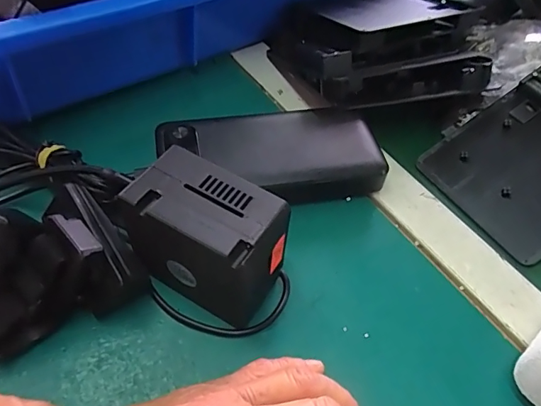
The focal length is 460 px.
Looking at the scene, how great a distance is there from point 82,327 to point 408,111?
0.281 metres

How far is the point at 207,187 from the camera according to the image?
0.230 metres

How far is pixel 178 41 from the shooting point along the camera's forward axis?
0.366 meters

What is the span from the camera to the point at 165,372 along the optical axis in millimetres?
242

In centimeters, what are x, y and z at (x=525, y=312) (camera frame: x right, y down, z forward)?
(15.4, 6.6, 27.7)

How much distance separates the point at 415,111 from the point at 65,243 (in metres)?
0.276

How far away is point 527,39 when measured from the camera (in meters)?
0.404

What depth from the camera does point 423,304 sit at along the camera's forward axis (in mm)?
281

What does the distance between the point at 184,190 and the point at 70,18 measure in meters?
0.154

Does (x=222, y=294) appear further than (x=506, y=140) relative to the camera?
No

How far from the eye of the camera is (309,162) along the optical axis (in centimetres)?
31.2

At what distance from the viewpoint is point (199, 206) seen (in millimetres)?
222

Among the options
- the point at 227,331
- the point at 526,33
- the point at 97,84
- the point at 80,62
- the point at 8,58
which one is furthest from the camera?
the point at 526,33

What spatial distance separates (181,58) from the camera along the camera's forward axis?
0.386m

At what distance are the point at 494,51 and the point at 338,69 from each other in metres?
0.166

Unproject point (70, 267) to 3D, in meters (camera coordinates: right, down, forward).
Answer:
(-0.099, 0.032, 0.229)

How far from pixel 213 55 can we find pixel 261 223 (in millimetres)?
248

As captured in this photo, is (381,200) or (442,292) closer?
(442,292)

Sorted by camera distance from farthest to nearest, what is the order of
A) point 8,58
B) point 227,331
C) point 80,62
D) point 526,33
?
point 526,33 > point 80,62 > point 8,58 > point 227,331

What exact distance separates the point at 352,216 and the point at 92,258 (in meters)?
0.171

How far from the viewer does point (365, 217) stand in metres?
0.321

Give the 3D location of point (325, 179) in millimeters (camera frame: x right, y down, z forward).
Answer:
(37, -16, 309)
